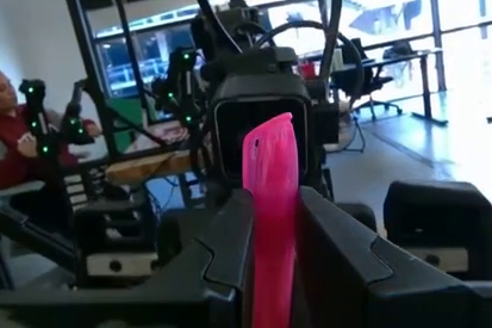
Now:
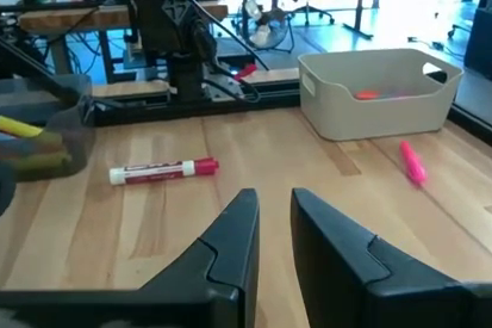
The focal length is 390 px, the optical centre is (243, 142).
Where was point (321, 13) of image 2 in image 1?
[386, 105]
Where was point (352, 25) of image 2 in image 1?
[421, 113]
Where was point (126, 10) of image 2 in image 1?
[200, 152]
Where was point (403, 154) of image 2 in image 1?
out of view
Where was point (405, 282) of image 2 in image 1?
on the gripper
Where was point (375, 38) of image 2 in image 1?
[451, 124]
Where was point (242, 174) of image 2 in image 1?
out of view
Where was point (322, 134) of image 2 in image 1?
out of view
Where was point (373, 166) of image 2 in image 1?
out of view
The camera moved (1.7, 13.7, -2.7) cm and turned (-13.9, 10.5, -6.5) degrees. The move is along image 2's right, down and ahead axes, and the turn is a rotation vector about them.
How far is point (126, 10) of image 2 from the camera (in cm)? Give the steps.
In image 1: (200, 152)
Lens distortion: small
Corrected for the turn = (200, 152) rotated by (13.9, -10.5, 6.5) degrees = (128, 45)
Parallax in y = 45 - 10 = 35 px
Pixels from centre = 45 - 142 = -97 px
Depth = (focal length × move down - pixels from centre × move ahead) / parallax = (390 × 13.7 - (-97) × (-2.7)) / 35 = (5343 - 261.9) / 35 = 5081.1 / 35 = 145.2 cm
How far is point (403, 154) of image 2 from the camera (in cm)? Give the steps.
In image 1: out of view, so can't triangulate
Depth by eye ≈ 47.0 cm
